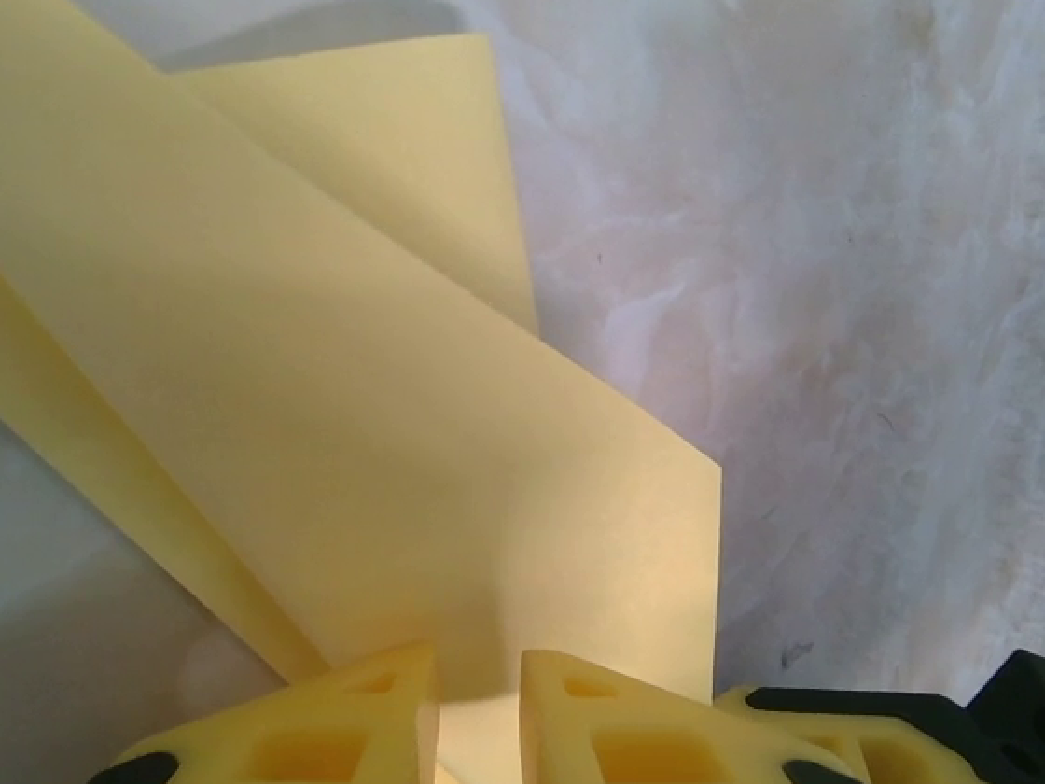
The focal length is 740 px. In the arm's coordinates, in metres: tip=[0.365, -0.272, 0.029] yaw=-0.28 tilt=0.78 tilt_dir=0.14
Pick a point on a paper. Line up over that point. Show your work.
Paper: at (359, 428)
Going straight down, the gripper lands at: (477, 679)
Offset right in the picture ~ -0.016 m
Offset up in the picture ~ 0.035 m
Picture right, in the arm's axes = (cos(yaw), sin(yaw)) = (cos(-0.28), sin(-0.28)) = (0.961, -0.276)
Picture up, in the arm's axes = (-sin(yaw), cos(yaw)) = (0.276, 0.961)
Move = offset right * picture right + offset up * picture up = -0.016 * (0.961, -0.276) + 0.035 * (0.276, 0.961) = (-0.006, 0.038) m
Goal = tip + move = (0.365, -0.272) + (-0.006, 0.038) = (0.359, -0.234) m
Length of the move = sqrt((-0.006)**2 + 0.038**2) = 0.038 m
Lined up before the move (within 0.02 m)? 0.038 >= 0.02, so no
